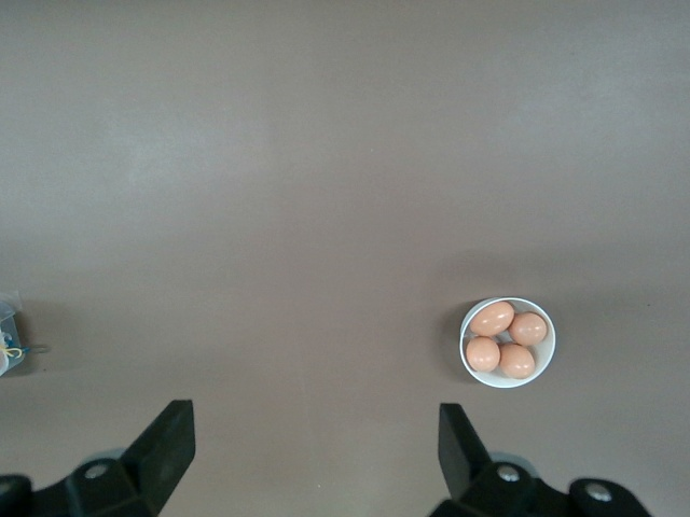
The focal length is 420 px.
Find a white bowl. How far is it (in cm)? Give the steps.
Location: (542, 350)
Edge pixels: (459, 342), (554, 342)
Size in pixels = 554 − 459 = 95 px
Actual size ≈ 11.7 cm
Distance from the camera = focal length × actual size / size in pixels = 420 × 11.7 / 95 = 51.7 cm
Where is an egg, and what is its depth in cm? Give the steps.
Location: (492, 320)
Edge pixels: (471, 330), (513, 309)
Size in pixels = √((513 − 471)² + (330 − 309)²) = 47 px
Actual size ≈ 5.8 cm
Distance from the camera = focal length × actual size / size in pixels = 420 × 5.8 / 47 = 51.8 cm
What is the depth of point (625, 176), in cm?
52.1
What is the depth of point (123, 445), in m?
0.607
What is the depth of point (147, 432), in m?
0.126
